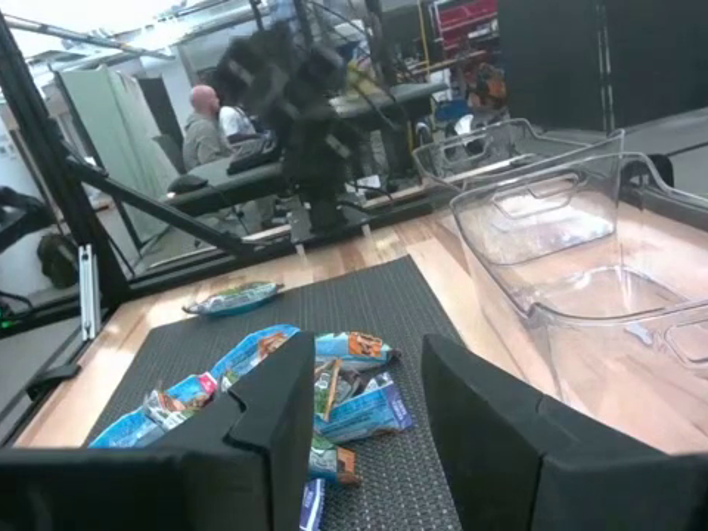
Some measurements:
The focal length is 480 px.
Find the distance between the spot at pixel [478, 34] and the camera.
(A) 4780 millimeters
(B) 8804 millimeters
(A)
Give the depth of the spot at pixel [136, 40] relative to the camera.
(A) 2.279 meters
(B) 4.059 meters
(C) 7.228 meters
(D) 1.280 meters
(B)
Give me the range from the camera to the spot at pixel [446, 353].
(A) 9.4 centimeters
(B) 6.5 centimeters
(A)
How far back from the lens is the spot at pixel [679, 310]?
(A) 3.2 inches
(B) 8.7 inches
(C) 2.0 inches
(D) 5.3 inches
(B)
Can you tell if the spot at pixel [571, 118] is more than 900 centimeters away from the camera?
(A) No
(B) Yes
(A)
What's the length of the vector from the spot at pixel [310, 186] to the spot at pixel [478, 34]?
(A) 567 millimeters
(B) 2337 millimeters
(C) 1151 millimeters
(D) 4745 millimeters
(D)
